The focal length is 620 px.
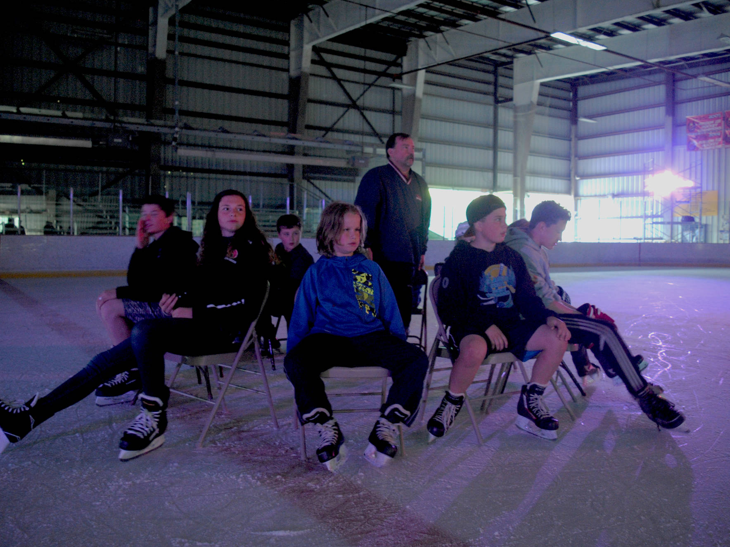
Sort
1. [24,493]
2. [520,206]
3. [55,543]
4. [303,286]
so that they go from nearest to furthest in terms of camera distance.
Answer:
1. [55,543]
2. [24,493]
3. [303,286]
4. [520,206]

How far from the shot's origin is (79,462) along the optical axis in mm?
2395

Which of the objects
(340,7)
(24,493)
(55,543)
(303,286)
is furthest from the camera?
(340,7)

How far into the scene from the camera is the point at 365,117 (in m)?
20.3

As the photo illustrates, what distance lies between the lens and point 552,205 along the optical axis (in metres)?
3.25

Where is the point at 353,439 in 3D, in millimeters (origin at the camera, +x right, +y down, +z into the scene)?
(-52, 736, 2728)

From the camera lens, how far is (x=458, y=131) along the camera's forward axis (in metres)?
22.9

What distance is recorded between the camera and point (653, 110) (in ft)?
78.5

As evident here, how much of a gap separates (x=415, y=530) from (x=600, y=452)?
1098 millimetres

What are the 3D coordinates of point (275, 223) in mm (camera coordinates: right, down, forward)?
(-2492, -1388, 17158)

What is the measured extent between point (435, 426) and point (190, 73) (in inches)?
675

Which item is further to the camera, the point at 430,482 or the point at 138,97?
the point at 138,97

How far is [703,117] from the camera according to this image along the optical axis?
22.6m

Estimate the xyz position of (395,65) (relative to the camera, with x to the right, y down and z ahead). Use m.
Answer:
(1.03, -6.99, 20.71)

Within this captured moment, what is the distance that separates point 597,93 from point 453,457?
2606 cm

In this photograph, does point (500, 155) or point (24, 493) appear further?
point (500, 155)

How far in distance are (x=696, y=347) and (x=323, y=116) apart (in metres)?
16.4

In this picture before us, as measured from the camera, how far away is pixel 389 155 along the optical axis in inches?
144

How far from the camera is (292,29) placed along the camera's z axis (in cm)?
1838

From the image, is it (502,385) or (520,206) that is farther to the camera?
(520,206)

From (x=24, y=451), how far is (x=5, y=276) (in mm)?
10666

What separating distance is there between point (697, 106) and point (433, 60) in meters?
10.9

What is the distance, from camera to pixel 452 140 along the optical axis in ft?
74.4
